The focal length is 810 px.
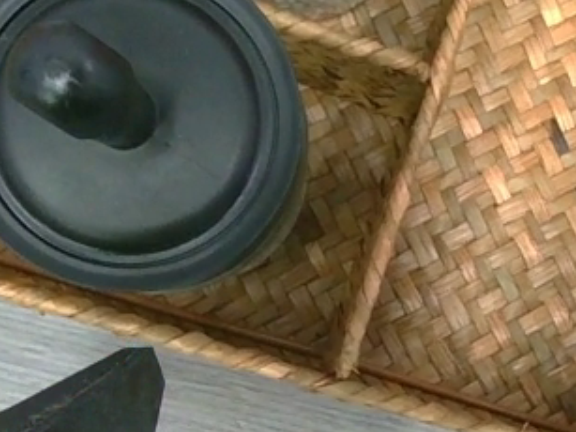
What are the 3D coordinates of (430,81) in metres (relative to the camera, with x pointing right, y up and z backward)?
(0.035, 0.032, -0.197)

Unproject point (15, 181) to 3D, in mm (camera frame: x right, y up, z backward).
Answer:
(-46, 6, -149)

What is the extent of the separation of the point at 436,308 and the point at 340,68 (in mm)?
83

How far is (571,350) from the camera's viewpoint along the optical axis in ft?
0.83

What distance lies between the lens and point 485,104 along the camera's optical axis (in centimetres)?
25.7

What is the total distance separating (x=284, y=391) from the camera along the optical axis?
10.09 inches

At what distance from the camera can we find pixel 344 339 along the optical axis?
19.8 cm

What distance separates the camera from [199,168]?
0.15 meters

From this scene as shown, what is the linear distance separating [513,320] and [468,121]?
0.07 m

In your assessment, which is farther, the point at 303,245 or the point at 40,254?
the point at 303,245

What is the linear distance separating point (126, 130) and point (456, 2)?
0.10 metres

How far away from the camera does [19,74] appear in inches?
4.37

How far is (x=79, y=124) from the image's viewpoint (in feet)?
0.38

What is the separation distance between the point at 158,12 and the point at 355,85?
3.83 inches

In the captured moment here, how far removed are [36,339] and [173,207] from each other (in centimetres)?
13.1

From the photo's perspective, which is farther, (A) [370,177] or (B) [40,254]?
(A) [370,177]

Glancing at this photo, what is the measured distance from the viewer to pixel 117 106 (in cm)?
11.8

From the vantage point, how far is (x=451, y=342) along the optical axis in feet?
0.84

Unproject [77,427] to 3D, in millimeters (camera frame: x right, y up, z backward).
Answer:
(-29, -30, -118)

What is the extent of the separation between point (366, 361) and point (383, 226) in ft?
0.24
